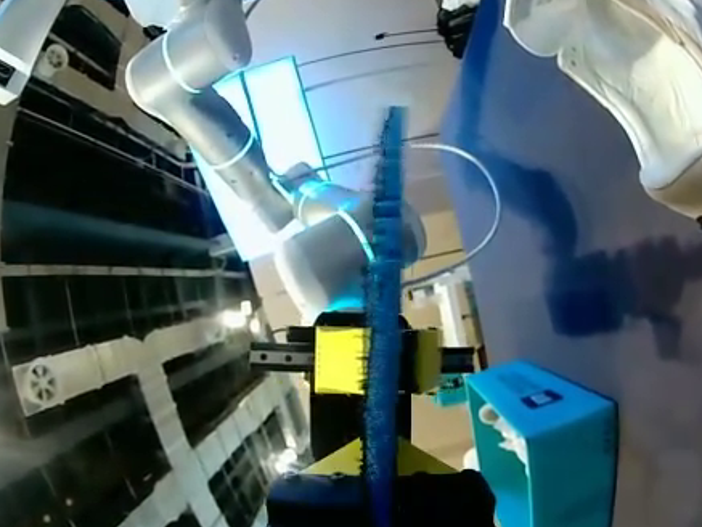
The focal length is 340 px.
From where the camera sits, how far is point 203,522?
3657 millimetres

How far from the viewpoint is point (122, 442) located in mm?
3181

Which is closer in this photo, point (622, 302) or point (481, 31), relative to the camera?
point (622, 302)

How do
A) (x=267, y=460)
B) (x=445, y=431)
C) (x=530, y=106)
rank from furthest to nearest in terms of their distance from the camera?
(x=267, y=460), (x=445, y=431), (x=530, y=106)

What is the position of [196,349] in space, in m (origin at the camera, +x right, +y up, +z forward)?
(-2.599, -1.347, 5.129)

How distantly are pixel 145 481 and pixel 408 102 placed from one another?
510.6 centimetres

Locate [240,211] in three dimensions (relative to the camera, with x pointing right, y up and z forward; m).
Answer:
(-0.611, 0.297, 1.797)

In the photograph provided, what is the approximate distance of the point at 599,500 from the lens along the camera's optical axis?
28.6 centimetres

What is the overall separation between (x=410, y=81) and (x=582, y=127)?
2.092m

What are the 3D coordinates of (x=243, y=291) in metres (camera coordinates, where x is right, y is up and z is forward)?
(-2.222, -0.535, 6.754)

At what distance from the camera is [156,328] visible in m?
4.474

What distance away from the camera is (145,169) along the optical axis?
490.1cm

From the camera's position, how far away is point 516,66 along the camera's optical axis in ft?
1.310

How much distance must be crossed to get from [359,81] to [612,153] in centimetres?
217.6

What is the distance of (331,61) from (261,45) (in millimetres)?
583

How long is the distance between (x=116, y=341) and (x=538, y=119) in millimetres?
4902

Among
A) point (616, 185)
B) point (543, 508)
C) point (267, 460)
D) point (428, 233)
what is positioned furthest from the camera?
point (267, 460)

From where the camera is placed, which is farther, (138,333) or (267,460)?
(267,460)

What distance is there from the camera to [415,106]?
82.96 inches

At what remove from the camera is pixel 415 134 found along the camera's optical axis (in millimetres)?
2134

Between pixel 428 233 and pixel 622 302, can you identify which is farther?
pixel 428 233

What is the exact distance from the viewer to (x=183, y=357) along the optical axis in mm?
4815

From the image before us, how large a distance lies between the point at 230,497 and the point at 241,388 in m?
2.065
